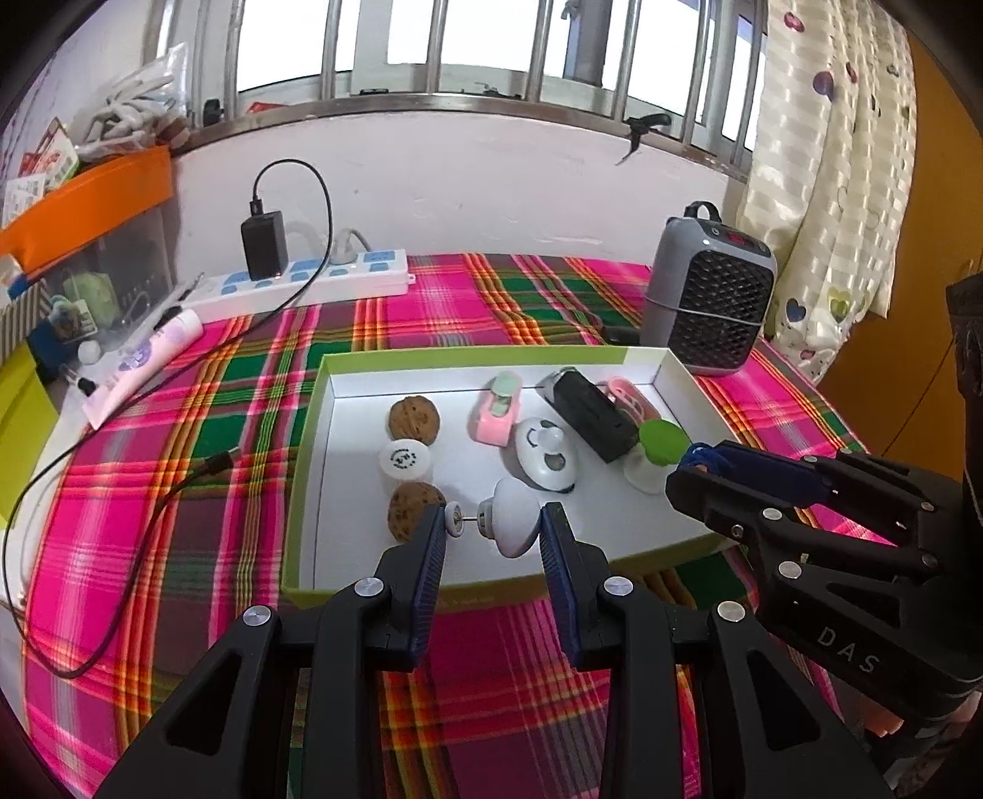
The estimated distance from the panda-faced dome near (547,455) to the white capped jar near (404,461) is 72 mm.
Between the pin and the white capped jar, the one that comes first in depth is the pin.
Looking at the black box and the white power strip, the camera sits closer to the black box.
Going straight from the black box near (593,415) to the white power strip near (354,282) covers 259 mm.
The pink toy car measures 22 mm across.
From the viewpoint of this photo, the panda-faced dome is 191 mm away.
